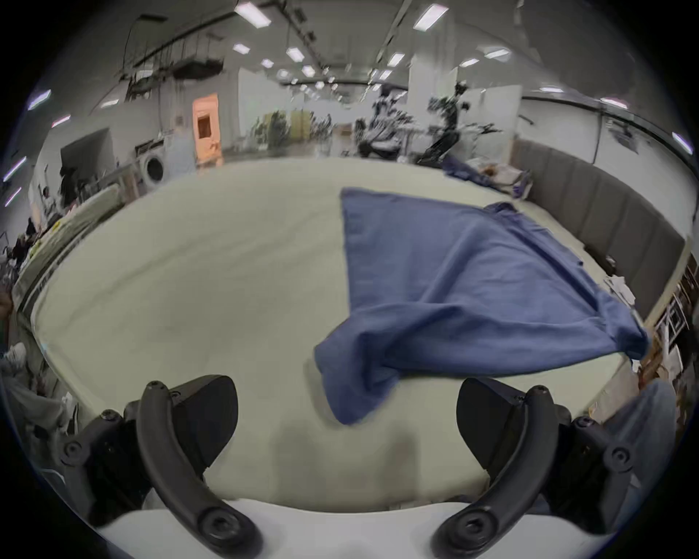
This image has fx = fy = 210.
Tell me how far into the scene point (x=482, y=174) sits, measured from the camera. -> 84.7 cm
